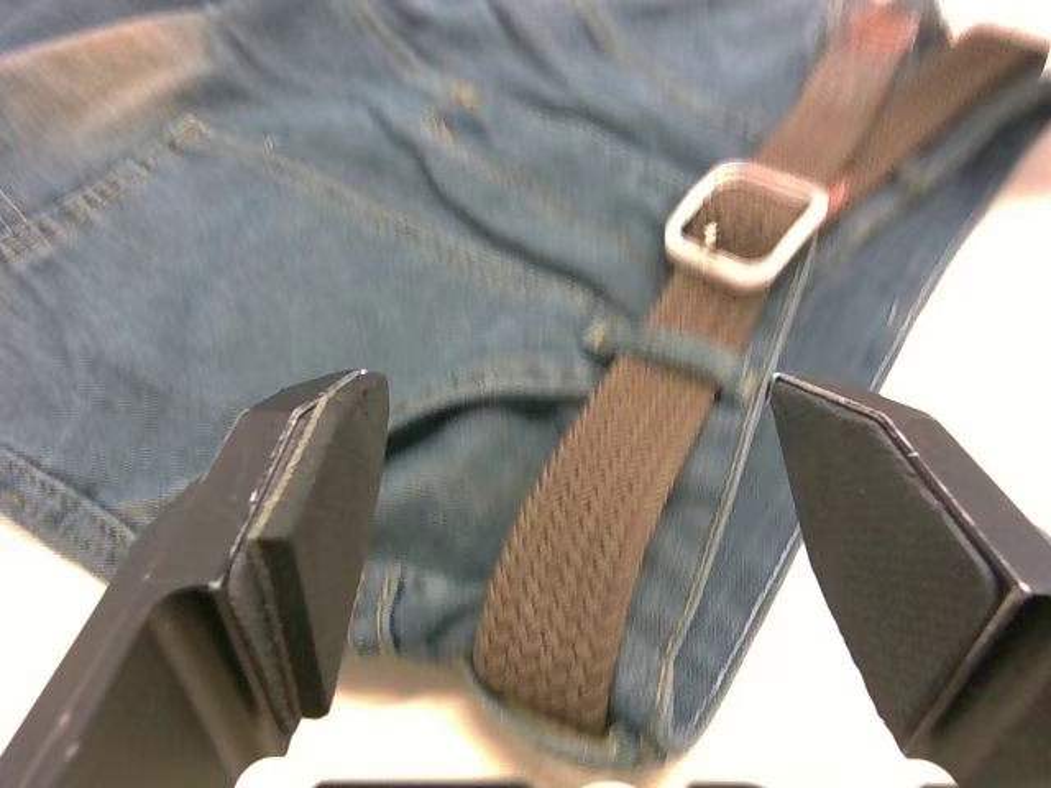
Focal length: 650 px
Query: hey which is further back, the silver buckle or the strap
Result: the silver buckle
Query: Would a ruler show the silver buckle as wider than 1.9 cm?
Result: yes
